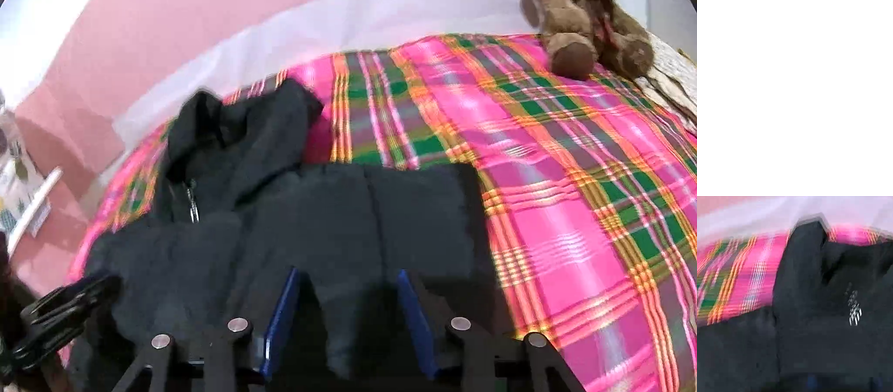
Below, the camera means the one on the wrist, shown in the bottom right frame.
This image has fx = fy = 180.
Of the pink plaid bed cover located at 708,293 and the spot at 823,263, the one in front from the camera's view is the spot at 823,263.
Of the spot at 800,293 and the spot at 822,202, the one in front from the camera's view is the spot at 800,293.
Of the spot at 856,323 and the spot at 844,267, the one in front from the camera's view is the spot at 856,323.
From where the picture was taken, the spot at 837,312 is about 22.5 centimeters away.
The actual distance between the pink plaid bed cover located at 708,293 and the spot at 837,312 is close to 29.2 centimeters.
